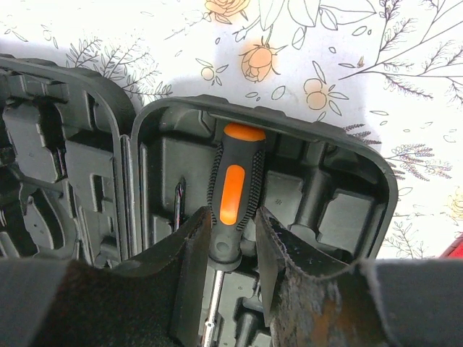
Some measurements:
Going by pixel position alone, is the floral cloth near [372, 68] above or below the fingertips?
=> Above
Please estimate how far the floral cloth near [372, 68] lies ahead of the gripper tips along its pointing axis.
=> 5.0 centimeters
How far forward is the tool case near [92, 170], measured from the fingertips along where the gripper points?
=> 4.1 centimeters
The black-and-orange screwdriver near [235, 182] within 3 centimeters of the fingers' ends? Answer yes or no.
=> Yes
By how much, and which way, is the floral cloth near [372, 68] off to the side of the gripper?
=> 6.9 centimeters to the right
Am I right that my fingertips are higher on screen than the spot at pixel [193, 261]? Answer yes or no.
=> Yes
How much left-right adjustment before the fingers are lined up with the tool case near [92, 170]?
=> 9.3 centimeters to the left
